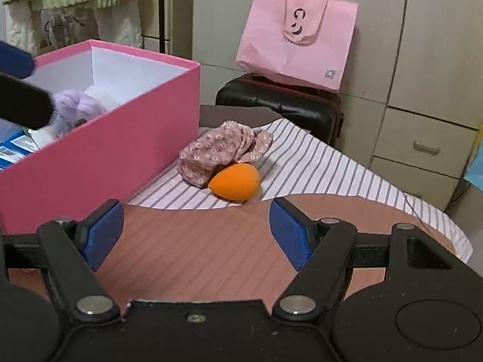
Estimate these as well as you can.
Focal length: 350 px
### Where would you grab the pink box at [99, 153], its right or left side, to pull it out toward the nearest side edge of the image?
Left

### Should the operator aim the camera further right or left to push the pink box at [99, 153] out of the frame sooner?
Right

